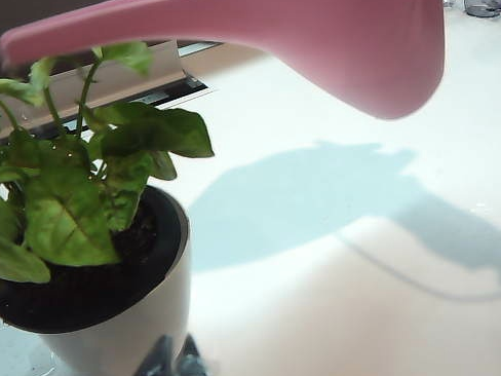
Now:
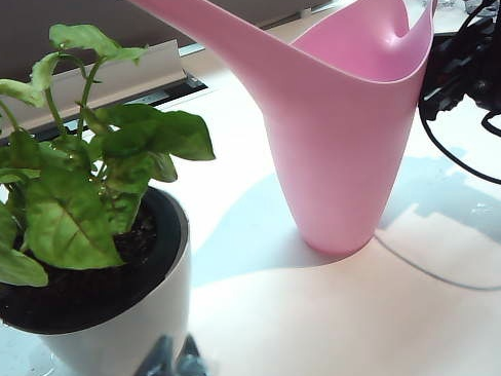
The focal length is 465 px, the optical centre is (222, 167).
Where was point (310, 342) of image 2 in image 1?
[310, 341]
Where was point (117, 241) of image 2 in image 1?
[116, 240]
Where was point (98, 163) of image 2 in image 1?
[97, 162]
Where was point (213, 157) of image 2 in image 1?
[211, 154]
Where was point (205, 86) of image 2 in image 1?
[205, 86]
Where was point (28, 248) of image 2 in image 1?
[27, 245]
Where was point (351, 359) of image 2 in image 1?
[351, 358]
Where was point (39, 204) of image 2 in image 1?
[39, 202]
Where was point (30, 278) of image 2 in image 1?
[32, 274]
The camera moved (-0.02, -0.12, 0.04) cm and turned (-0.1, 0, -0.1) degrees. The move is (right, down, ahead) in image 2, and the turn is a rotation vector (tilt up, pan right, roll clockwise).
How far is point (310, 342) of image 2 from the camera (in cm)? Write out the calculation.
Match in image 1: (310, 341)
Lens distortion: small
Corrected for the turn = (310, 341) rotated by (0.1, 0, 0.1) degrees = (310, 340)
Shift in y = 340 - 342 = -2 px, too small to triangulate
Depth: about 38.7 cm
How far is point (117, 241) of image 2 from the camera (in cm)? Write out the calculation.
Match in image 1: (116, 240)
Lens distortion: small
Corrected for the turn = (116, 240) rotated by (0.1, 0, 0.1) degrees = (116, 239)
Shift in y = 239 - 241 = -2 px, too small to triangulate
Depth: about 32.2 cm
